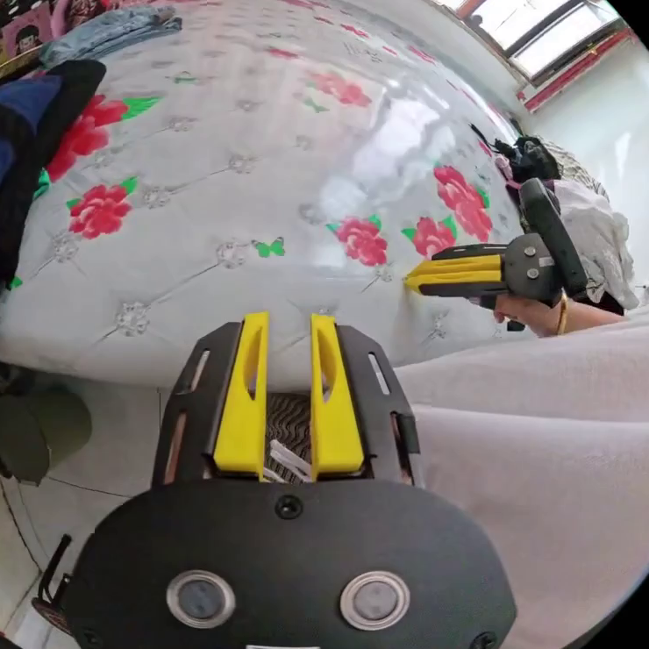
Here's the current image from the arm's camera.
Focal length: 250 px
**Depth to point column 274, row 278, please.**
29.2 centimeters

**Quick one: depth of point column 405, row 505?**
5.0 centimeters

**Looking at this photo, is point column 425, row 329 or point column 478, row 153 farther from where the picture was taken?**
point column 478, row 153

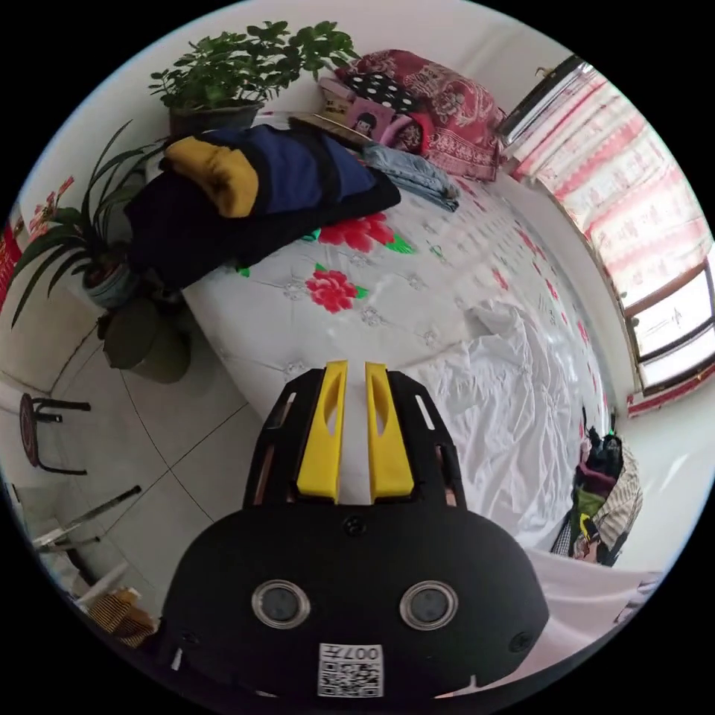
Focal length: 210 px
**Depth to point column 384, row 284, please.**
39.5 centimeters

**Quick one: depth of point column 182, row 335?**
101.8 centimeters

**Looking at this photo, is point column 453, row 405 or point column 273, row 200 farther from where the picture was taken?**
point column 453, row 405

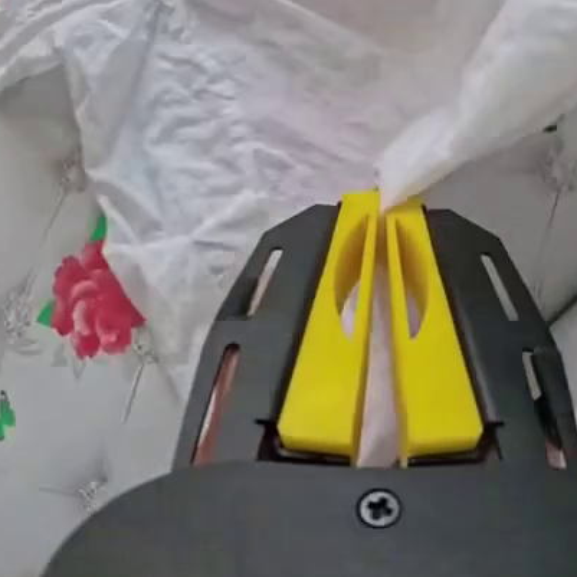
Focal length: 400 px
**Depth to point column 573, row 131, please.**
26.9 centimeters

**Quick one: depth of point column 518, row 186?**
27.1 centimeters

